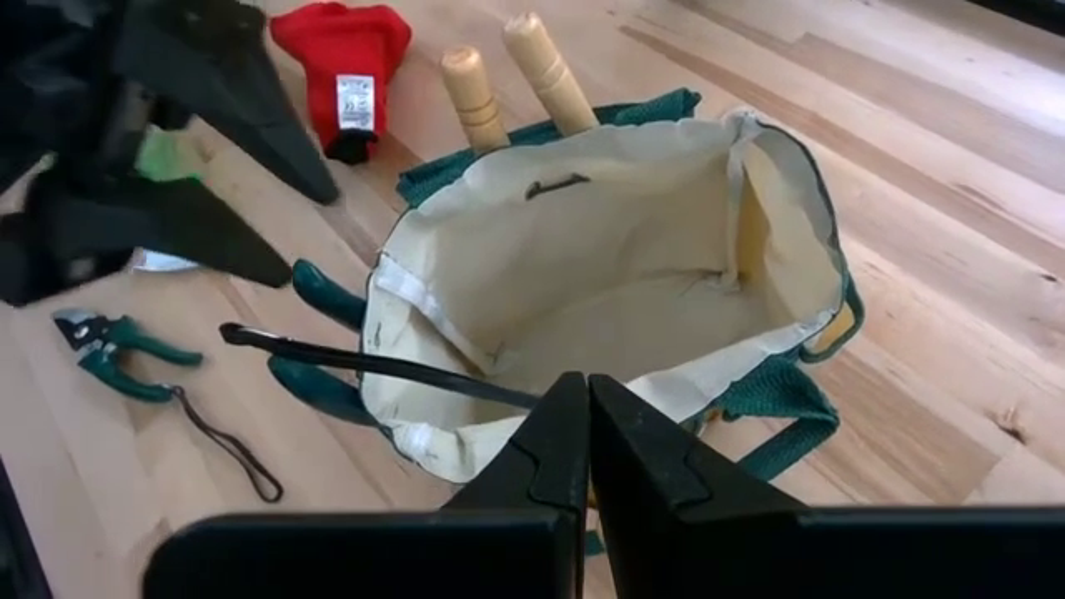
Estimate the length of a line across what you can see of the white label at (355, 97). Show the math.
Actual span ≈ 3.9 cm
Endpoints: (355, 75), (355, 128)
Span in the image = 128 - 75 = 53 px
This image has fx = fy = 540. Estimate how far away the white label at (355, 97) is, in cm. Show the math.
Distance = focal length · actual span / span in the image = 540 · 3.9 / 53 = 39.7 cm
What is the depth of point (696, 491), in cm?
6.1
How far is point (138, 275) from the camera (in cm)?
46.1
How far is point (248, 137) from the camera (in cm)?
18.9
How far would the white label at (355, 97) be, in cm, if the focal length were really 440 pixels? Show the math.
Distance = focal length · actual span / span in the image = 440 · 3.9 / 53 = 32.4 cm
